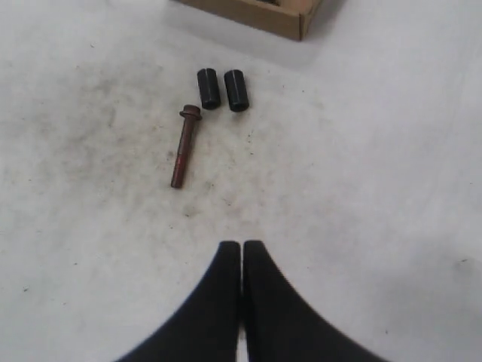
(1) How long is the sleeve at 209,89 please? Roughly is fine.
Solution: 4cm
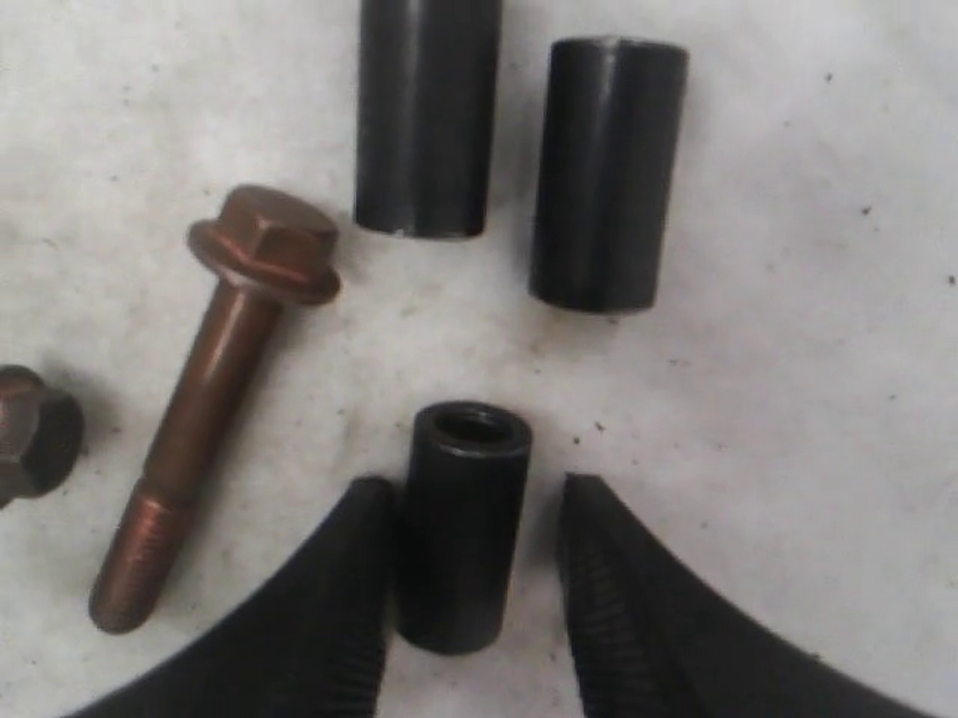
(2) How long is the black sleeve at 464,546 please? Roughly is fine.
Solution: 4cm
